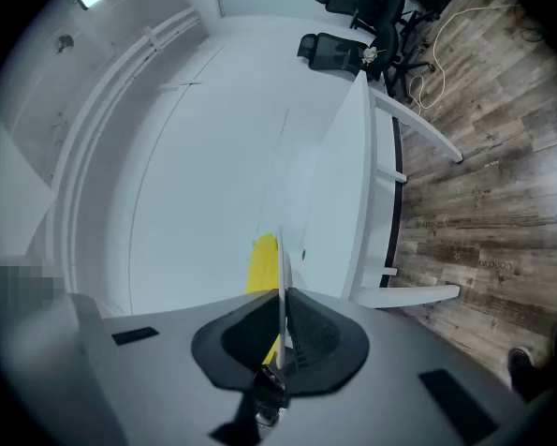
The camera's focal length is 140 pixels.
Q1. I want to know how far point <179, 161> is from the camera.
[A] 37.6 inches [B] 59.9 inches
A1. A

Q2. camera to point <254, 135> distance pls
[A] 120.1 inches [B] 67.7 inches [C] 213.0 inches [D] 38.2 inches
A2. D

Q3. What is the direct line distance between point <391, 279> and point <254, 135>?
[A] 29.8 inches [B] 61.6 inches [C] 14.4 inches
A3. B

Q4. Please report the distance between the lens and point <391, 279>.
[A] 35.2 inches [B] 21.2 inches [C] 12.7 inches
A4. A

Q5. From the camera, how far is point <226, 238>?
[A] 66.1 inches [B] 36.8 inches
A5. B

Q6. Let me know the depth of point <181, 115>.
[A] 76.0 inches [B] 38.5 inches
A6. B

Q7. What is the direct line distance between point <196, 267> and point <226, 238>?
[A] 6.1 inches [B] 12.6 inches
A7. B

Q8. Is point <196, 267> less than 70 inches away from where the picture was taken?
[A] Yes [B] No
A8. A

